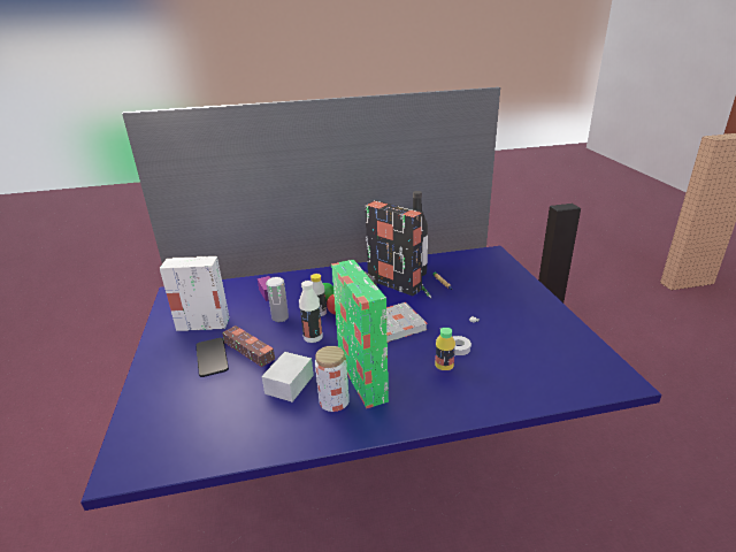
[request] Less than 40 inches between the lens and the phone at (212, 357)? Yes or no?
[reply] no
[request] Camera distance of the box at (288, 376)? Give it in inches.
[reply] 46.3 inches
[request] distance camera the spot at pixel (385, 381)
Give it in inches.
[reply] 44.6 inches
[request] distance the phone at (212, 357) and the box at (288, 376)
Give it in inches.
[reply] 11.2 inches
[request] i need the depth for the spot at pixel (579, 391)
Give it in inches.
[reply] 46.3 inches
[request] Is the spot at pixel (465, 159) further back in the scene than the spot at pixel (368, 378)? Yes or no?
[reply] yes
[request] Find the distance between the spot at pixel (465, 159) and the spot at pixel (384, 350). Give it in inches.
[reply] 42.0 inches
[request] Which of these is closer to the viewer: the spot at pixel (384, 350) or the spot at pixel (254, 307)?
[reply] the spot at pixel (384, 350)
